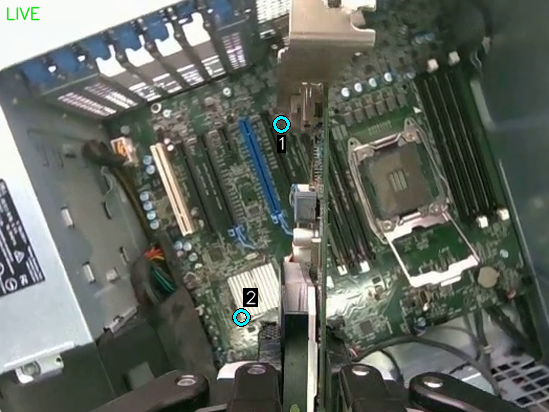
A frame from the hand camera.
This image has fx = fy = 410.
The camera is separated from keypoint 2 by 15.2 in.
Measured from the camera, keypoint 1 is 14.9 in away.
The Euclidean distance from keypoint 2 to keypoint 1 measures 7.2 in.
